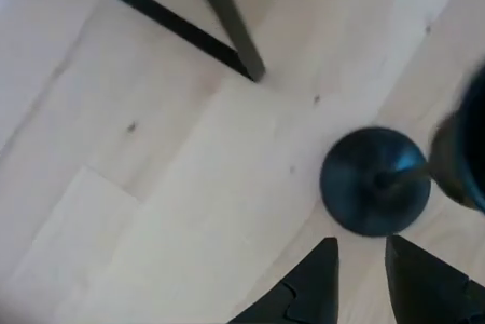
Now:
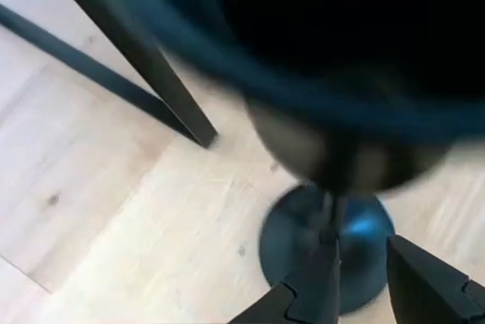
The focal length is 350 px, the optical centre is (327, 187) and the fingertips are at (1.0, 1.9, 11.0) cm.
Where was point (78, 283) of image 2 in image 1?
[162, 194]
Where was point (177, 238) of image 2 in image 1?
[238, 159]
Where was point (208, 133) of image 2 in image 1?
[259, 68]
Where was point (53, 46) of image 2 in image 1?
out of view
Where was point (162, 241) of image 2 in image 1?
[226, 163]
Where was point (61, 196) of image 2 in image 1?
[138, 125]
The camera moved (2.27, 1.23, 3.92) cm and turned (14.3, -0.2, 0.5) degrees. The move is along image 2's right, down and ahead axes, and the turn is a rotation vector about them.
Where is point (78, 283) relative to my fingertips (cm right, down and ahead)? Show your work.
Same point in image 1: (162, 194)
Lens distortion: small
With the camera's turn undone = (162, 194) rotated by (-14.3, 0.2, -0.5) degrees = (158, 285)
Parallax in x = 158 - 78 = 80 px
Pixels from centre = 158 - 327 = -169 px
Depth = (focal length · move right - pixels from centre · move ahead) / parallax = (350 · 2.27 - (-169) · 3.92) / 80 = (794.5 - (-662.48)) / 80 = 1456.98 / 80 = 18.2 cm
Right of the camera ≈ -13.1 cm
Down from the camera ≈ 5.1 cm
Offset = (right, down, depth) - fingertips = (-13.1, 5.1, 18.2) - (1.0, 1.9, 11.0) = (-14.1, 3.2, 7.2) cm
Between the fingers? no
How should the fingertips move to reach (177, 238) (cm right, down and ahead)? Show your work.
Same point in image 1: (238, 159)
Lens distortion: small
With the camera's turn undone = (238, 159) rotated by (-14.3, 0.2, -0.5) degrees = (238, 248)
Parallax in x = 238 - 177 = 61 px
Pixels from centre = 238 - 327 = -89 px
Depth = (focal length · move right - pixels from centre · move ahead) / parallax = (350 · 2.27 - (-89) · 3.92) / 61 = (794.5 - (-348.88)) / 61 = 1143.38 / 61 = 18.7 cm
Right of the camera = (x - centre x) · depth / focal length = (177 - 327) · 18.7 / 350 = -8.0 cm
Down from the camera = (y - centre y) · depth / focal length = (238 - 187) · 18.7 / 350 = 2.7 cm
Offset = (right, down, depth) - fingertips = (-8.0, 2.7, 18.7) - (1.0, 1.9, 11.0) = (-9.0, 0.8, 7.7) cm
Between the fingers? no
